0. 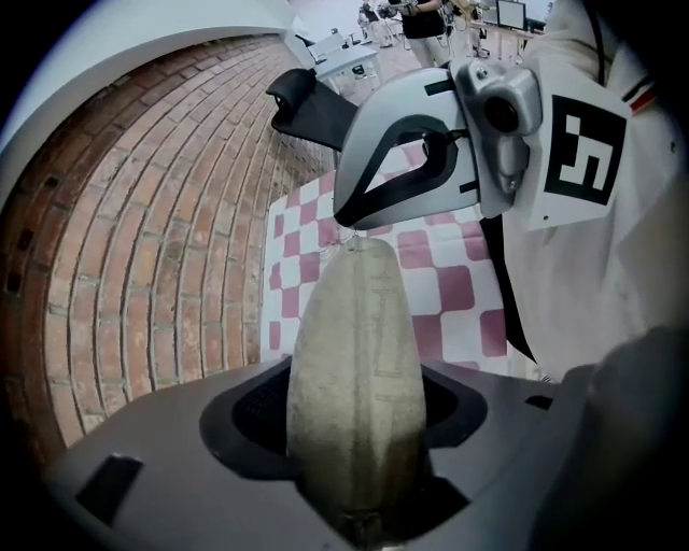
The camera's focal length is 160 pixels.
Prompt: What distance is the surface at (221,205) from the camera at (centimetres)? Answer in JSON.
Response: {"value_cm": 39.7}

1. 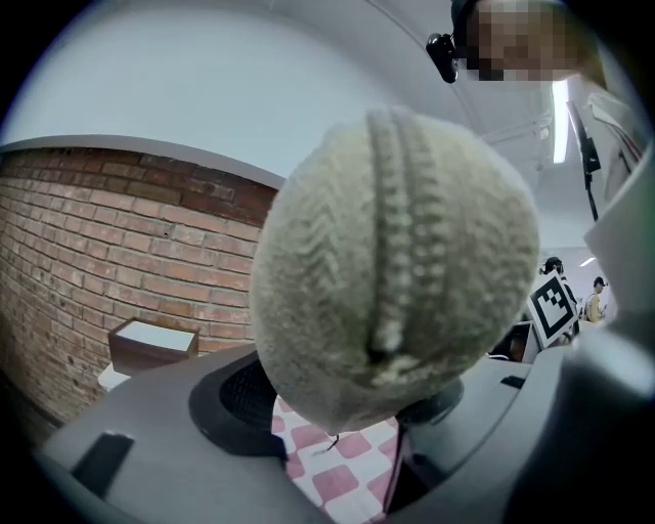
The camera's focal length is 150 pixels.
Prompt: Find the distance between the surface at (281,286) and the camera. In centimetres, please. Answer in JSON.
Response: {"value_cm": 6.1}

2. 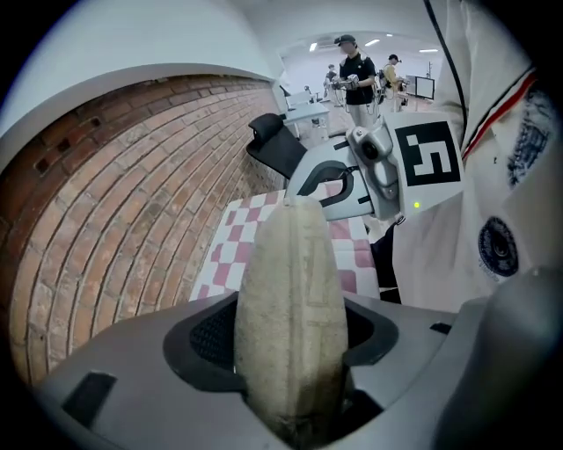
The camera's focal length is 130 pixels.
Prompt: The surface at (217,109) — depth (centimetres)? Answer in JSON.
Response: {"value_cm": 62.8}

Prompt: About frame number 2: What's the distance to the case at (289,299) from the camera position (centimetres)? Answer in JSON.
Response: {"value_cm": 6.6}

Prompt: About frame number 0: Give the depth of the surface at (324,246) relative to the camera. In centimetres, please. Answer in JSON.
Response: {"value_cm": 41.5}

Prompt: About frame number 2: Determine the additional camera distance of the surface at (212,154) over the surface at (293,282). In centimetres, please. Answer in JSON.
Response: {"value_cm": 53.3}

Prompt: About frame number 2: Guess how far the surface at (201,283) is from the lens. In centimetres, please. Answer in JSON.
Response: {"value_cm": 44.4}

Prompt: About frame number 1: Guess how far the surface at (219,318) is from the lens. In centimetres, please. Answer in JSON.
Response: {"value_cm": 44.7}

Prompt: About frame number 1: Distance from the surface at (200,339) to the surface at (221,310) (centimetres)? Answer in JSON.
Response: {"value_cm": 13.0}

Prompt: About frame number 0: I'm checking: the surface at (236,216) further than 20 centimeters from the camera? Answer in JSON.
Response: {"value": true}

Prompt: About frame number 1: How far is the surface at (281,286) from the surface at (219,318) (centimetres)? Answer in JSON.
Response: {"value_cm": 54.8}

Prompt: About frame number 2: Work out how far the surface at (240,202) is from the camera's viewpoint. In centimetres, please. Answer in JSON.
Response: {"value_cm": 65.3}

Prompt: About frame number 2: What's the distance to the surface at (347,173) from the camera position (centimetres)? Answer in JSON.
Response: {"value_cm": 12.8}

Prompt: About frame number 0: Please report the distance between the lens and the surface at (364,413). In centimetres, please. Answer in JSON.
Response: {"value_cm": 5.2}

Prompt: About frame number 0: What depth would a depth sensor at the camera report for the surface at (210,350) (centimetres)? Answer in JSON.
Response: {"value_cm": 31.1}

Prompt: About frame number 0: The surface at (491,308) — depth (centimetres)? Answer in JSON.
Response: {"value_cm": 24.0}

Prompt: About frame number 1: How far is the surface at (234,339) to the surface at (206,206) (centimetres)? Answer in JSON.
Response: {"value_cm": 47.4}

